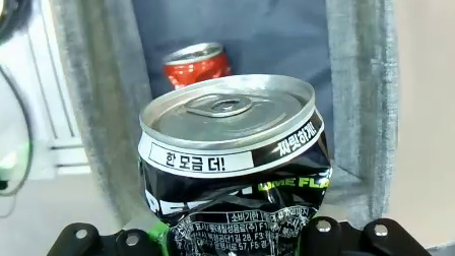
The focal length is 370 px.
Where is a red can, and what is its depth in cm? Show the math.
Position in the image: (200, 62)
Edge pixels: (164, 72), (226, 56)
Size in pixels = √((226 − 164)² + (72 − 56)²) = 64 px
True size ≈ 4.8 cm
Depth = focal length × true size / size in pixels = 370 × 4.8 / 64 = 27.8 cm
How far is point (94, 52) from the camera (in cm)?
28.0
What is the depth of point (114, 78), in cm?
31.2
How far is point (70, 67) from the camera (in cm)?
23.8
